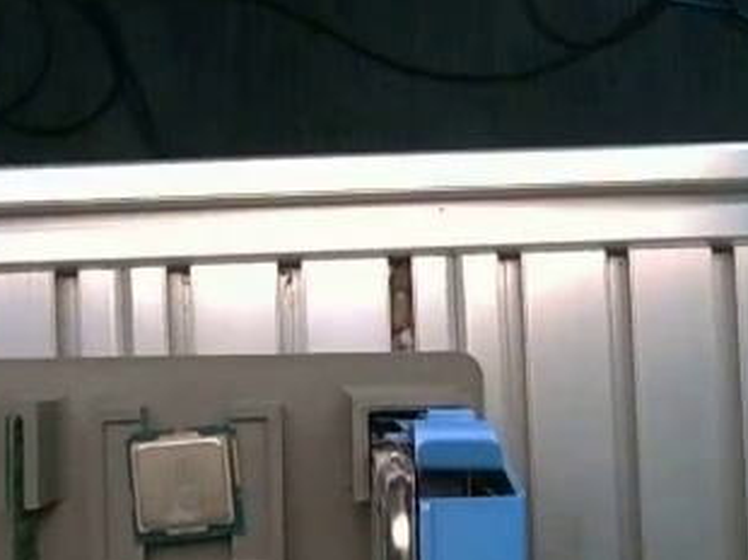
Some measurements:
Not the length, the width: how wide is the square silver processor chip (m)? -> Around 0.033 meters.
